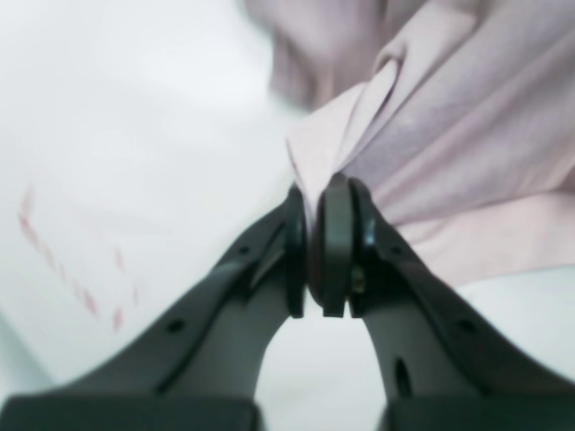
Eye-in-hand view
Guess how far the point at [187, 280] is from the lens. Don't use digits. Twenty-nine centimetres
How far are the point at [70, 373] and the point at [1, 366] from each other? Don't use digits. Twenty-four centimetres
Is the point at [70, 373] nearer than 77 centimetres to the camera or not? Yes
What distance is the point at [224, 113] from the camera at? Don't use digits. Twenty-four centimetres
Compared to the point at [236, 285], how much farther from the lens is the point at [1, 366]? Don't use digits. Forty-eight centimetres
